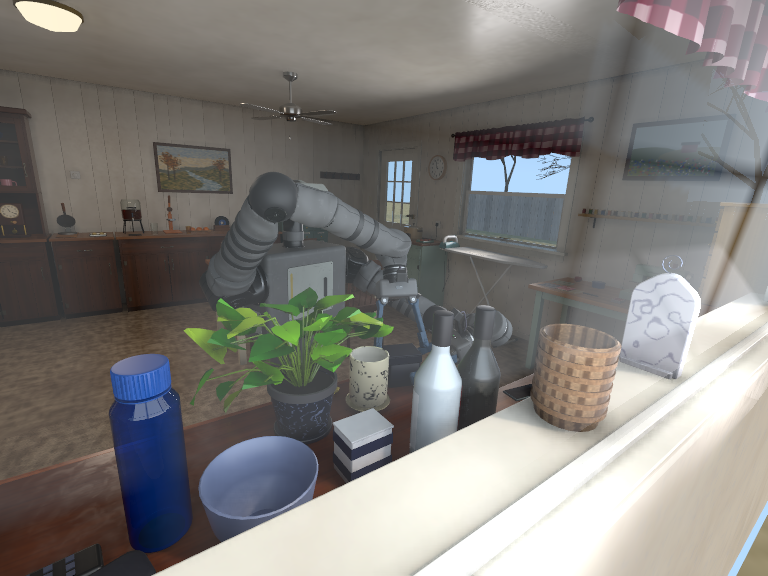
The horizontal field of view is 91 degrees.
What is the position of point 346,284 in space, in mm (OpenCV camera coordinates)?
(-592, -55, 5966)

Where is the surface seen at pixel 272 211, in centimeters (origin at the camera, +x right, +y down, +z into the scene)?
(-21.6, -14.8, 73.2)

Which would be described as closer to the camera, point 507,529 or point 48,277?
point 507,529

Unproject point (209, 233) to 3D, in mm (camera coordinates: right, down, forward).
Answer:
(-2133, -666, 4617)

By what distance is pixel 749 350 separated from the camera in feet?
2.869

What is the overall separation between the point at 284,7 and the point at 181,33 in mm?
931

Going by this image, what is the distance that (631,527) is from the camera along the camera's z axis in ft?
1.550

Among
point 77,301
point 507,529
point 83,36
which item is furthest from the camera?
point 77,301

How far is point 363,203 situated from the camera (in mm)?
6256

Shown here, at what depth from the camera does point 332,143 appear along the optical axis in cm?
573.7

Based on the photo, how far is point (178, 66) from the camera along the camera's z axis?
328.2 cm

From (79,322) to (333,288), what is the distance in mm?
4080

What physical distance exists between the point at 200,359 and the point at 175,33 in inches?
96.15

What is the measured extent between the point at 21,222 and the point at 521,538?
16.654ft

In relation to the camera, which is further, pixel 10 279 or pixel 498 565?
pixel 10 279

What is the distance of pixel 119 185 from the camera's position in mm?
4352

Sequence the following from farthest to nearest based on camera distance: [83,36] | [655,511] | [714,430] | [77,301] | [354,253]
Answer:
[77,301] → [83,36] → [354,253] → [714,430] → [655,511]

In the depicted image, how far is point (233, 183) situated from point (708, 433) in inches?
211.44

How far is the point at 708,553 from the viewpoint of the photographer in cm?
100.2

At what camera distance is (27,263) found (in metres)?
3.693

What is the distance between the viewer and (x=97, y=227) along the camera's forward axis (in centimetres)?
432.4

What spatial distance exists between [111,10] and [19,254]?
271.2 centimetres

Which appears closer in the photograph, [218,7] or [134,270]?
[218,7]
